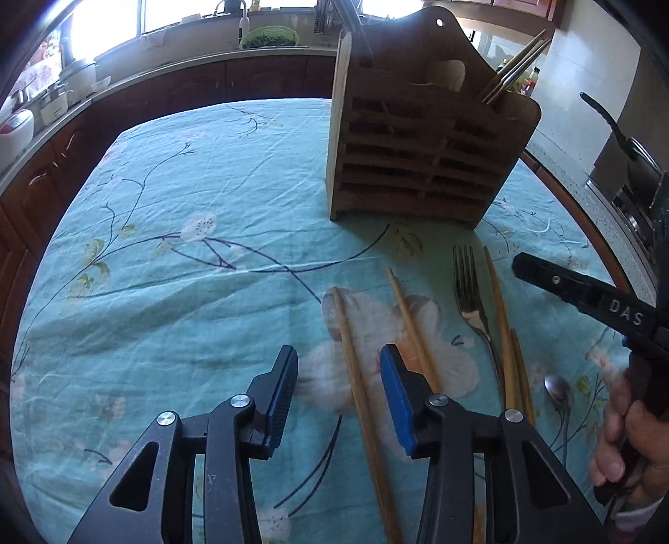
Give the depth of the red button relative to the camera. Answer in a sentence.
There isn't a red button in this view.
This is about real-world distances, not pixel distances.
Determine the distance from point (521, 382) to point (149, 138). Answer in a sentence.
The distance is about 52.0 cm.
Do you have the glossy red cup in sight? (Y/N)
N
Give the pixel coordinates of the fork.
(468, 288)
